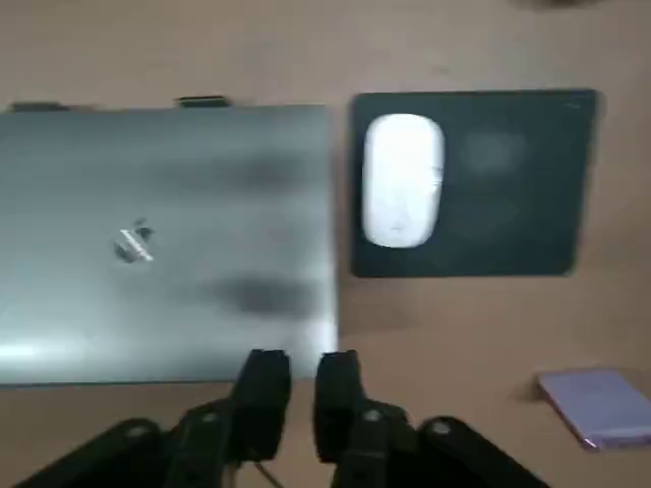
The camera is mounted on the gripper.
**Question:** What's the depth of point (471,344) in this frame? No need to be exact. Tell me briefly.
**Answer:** Measured from the camera, point (471,344) is 39 centimeters away.

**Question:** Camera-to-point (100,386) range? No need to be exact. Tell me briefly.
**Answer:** The camera sees point (100,386) at a depth of 41 centimeters.

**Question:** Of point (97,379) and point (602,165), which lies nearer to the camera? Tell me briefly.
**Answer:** The nearer to the camera, of point (97,379) and point (602,165), is point (97,379).

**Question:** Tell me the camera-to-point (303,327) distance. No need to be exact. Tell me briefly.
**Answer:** The camera sees point (303,327) at a depth of 29 centimeters.

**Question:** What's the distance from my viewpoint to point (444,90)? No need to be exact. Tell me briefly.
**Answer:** In this image, the depth of point (444,90) is roughly 32 centimeters.

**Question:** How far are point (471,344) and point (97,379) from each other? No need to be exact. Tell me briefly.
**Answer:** Measured point to point, point (471,344) and point (97,379) are 33 centimeters apart.

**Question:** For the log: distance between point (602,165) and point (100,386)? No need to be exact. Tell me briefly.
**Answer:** The Euclidean distance from point (602,165) to point (100,386) measures 53 centimeters.

